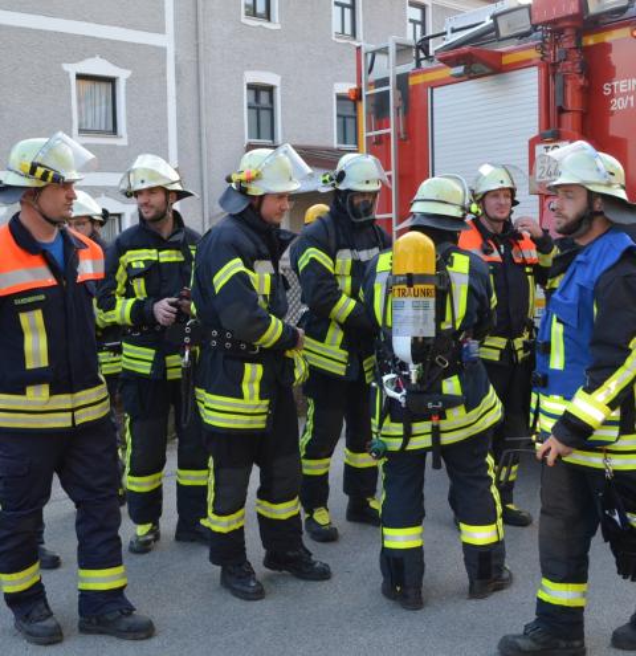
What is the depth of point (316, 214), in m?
6.820
